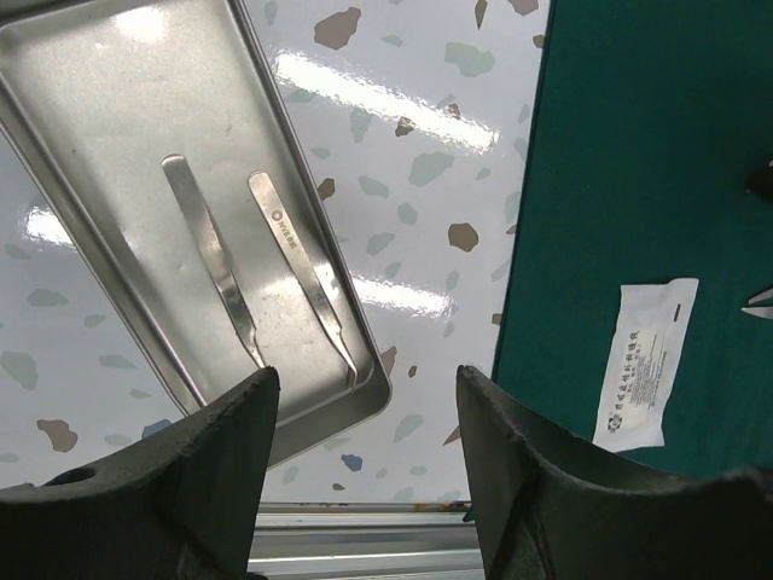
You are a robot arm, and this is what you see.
fingers to the thin metal strip located at column 263, row 193 how far
I need it in m. Number only.
0.103
can u tell if the metal tray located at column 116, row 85 is left or right of gripper
left
How far back from the lens is the metal tray, in m? Number only.
0.177
What direction, left or right, puts the gripper in line with the white printed paper packet?
right
